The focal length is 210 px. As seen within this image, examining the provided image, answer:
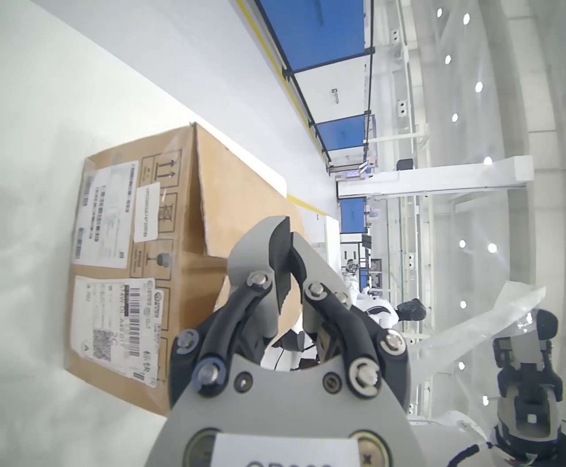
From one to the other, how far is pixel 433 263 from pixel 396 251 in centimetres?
105.0

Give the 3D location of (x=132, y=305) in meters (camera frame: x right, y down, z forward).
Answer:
(-0.131, 0.060, 0.171)

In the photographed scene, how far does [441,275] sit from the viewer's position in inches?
231.65

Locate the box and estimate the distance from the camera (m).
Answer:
(203, 212), 0.159 m

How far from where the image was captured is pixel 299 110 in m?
3.353

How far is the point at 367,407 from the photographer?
53mm

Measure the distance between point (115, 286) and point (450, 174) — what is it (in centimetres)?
651.3

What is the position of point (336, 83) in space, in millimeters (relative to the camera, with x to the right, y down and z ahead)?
(687, -2163, 2976)

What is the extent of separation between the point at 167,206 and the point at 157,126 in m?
0.227

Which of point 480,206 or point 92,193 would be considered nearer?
point 92,193

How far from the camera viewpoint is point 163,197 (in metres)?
0.174

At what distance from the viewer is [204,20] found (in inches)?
50.40

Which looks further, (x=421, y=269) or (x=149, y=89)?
(x=421, y=269)

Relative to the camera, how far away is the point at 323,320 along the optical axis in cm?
8.1

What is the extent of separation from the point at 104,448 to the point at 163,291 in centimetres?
26.0

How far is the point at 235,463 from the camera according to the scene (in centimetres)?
4.2

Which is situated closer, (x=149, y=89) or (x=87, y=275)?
(x=87, y=275)

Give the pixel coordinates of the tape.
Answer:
[477,323]

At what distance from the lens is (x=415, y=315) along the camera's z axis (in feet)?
6.135
